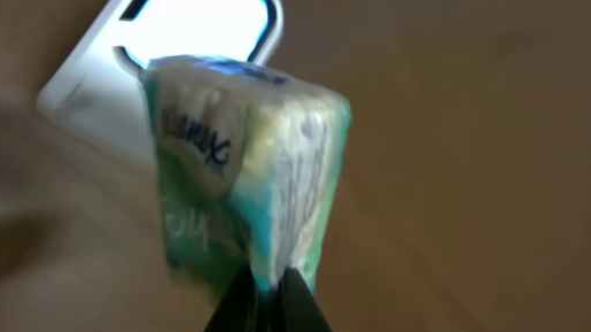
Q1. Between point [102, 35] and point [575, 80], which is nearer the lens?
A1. Point [102, 35]

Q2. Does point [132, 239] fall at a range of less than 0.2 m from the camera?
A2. No

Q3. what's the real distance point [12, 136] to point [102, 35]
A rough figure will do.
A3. Approximately 0.08 m

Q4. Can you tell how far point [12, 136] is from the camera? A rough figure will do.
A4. Approximately 0.20 m

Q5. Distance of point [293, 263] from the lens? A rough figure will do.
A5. Approximately 0.09 m

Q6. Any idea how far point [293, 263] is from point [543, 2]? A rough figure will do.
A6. Approximately 0.25 m

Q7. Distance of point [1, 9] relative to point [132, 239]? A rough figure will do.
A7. Approximately 0.16 m

